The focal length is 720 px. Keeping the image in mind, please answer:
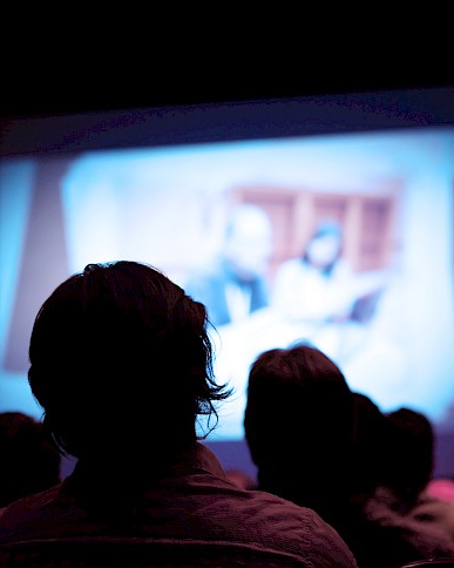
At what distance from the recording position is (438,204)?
4206mm

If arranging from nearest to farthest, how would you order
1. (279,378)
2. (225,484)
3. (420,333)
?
1. (225,484)
2. (279,378)
3. (420,333)

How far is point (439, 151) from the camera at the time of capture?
4.25m

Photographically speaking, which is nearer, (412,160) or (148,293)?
(148,293)

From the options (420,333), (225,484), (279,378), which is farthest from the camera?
(420,333)

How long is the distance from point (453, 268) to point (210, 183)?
152 centimetres

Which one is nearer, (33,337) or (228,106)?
(33,337)

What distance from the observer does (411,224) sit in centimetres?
420

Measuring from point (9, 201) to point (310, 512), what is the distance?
4.05 m

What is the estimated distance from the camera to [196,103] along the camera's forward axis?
14.9 feet

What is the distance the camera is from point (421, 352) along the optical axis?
411cm

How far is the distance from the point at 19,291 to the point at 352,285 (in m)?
2.08

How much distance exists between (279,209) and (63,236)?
1360 mm

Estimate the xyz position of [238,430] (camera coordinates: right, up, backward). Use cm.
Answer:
(7, -88, -432)

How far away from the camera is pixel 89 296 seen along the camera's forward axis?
106 cm

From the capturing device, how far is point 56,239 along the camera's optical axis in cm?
453

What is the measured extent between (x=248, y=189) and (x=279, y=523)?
353cm

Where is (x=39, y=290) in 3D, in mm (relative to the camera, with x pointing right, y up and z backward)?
(-1176, -41, -4525)

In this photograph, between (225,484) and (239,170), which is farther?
(239,170)

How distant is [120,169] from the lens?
14.8 ft

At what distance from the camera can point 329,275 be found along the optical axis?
4195 millimetres

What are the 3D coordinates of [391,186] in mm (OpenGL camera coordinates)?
(969, 578, -4252)

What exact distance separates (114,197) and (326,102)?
142cm
